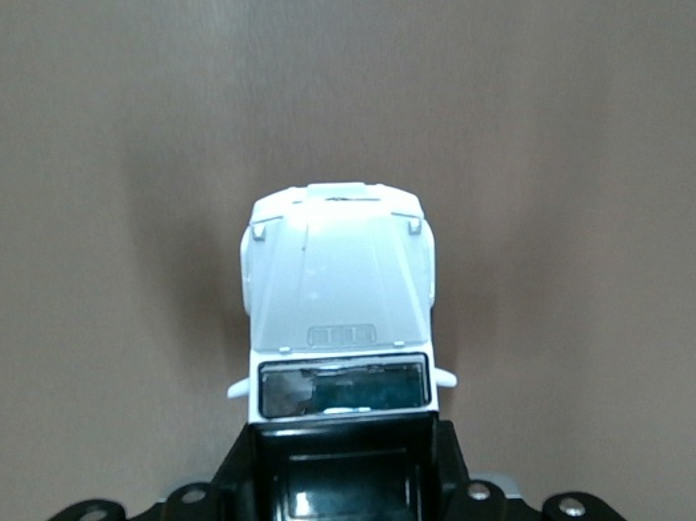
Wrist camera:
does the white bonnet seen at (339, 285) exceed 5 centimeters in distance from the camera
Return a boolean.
true
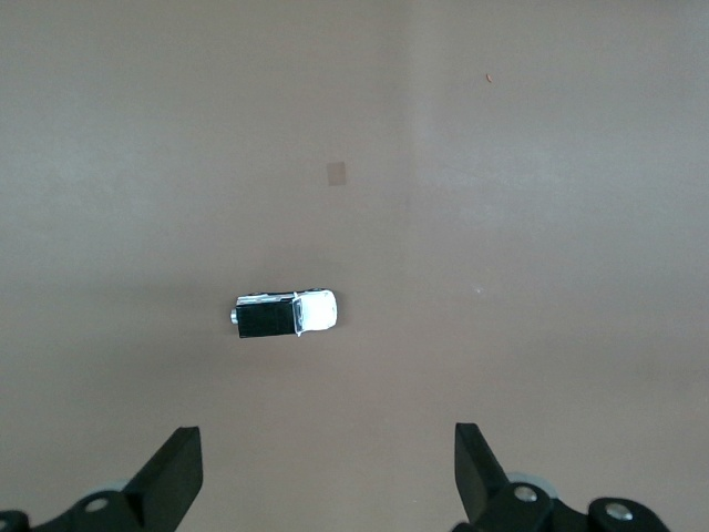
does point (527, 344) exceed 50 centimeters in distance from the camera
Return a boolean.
true
